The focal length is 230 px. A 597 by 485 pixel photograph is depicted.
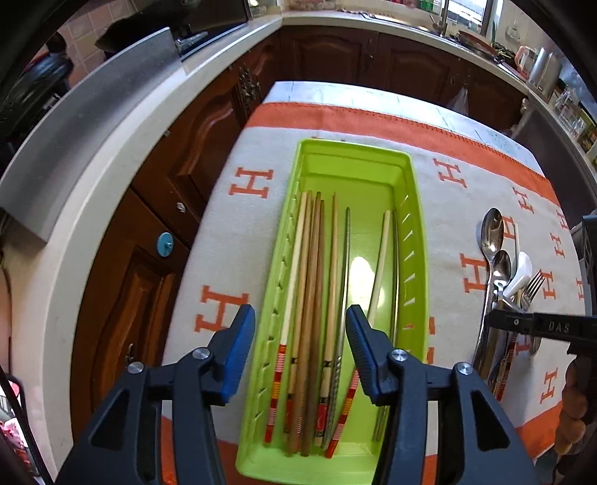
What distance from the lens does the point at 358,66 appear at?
24.93 inches

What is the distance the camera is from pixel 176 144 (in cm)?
27.8

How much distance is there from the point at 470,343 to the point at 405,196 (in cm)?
16.4

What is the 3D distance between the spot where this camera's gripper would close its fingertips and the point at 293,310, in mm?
59

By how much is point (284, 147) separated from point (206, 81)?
7.39 inches

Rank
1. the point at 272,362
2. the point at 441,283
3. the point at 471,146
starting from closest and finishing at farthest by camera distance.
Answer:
the point at 272,362 < the point at 441,283 < the point at 471,146

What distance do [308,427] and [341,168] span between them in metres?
0.252

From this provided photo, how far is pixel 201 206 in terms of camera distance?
0.392 m

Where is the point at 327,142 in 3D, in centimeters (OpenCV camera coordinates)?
(3.1, -11.2, 21.1)

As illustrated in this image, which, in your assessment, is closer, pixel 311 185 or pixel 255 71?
pixel 311 185

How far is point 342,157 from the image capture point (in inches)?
8.80

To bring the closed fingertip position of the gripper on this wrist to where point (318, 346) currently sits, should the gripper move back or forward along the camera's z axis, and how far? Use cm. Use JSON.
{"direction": "forward", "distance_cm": 4.3}

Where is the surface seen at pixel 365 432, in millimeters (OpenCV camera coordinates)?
(57, 150, 143)

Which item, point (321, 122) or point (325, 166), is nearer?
point (325, 166)

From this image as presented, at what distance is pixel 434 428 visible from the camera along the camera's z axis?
137 mm

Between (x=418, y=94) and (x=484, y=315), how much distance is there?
3.021 ft

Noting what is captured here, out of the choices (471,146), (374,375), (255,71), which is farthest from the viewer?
(255,71)

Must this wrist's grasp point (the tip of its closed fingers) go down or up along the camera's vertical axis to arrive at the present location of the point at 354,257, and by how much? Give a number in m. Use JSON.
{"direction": "up", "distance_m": 0.031}

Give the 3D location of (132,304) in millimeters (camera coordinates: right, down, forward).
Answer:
(-221, 68, 245)

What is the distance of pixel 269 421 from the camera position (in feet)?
0.485

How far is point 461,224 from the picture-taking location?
0.718 ft

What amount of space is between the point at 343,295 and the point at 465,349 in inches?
5.49

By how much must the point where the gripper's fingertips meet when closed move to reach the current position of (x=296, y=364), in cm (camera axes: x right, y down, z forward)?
(0.0, 5.3, 3.7)

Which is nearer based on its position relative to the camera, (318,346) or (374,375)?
(374,375)

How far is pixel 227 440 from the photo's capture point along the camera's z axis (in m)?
0.144

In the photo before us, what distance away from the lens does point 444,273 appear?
0.647ft

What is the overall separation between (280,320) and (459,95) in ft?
3.461
